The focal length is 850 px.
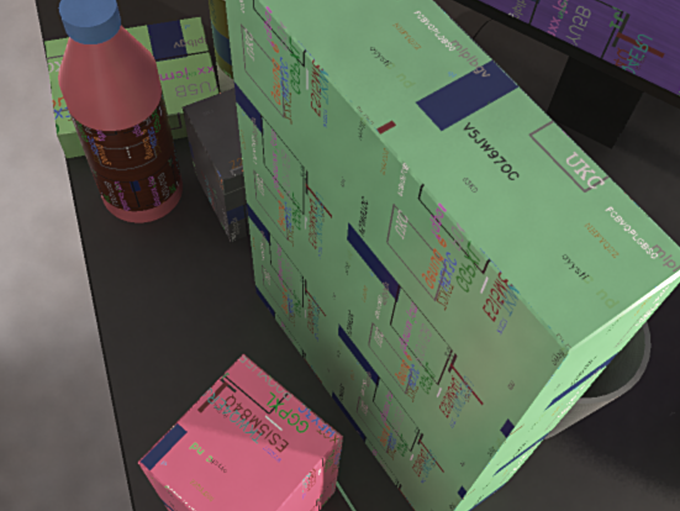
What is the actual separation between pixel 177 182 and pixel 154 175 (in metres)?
0.03

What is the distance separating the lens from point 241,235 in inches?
23.00

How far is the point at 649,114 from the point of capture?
64.4 cm

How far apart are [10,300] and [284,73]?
126.3cm

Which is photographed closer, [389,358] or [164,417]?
[389,358]

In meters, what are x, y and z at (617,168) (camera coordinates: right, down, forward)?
(0.202, -0.063, 0.618)

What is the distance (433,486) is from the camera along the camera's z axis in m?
0.44

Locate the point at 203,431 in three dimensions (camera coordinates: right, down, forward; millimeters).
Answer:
(-66, 84, 406)

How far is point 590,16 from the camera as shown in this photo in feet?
1.75

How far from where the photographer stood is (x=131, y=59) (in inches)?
18.81

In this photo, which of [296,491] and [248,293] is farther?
[248,293]

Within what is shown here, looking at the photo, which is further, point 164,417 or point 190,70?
point 190,70

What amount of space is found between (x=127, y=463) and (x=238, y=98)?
24.6 centimetres

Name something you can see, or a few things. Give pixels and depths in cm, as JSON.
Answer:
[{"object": "bottle", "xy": [117, 109], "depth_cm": 48.5}, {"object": "box", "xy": [246, 467], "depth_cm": 39.8}]

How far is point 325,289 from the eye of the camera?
0.43m

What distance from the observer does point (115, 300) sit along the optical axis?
56.2 centimetres

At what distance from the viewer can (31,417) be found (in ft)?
4.45

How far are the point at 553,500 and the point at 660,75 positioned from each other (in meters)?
0.27
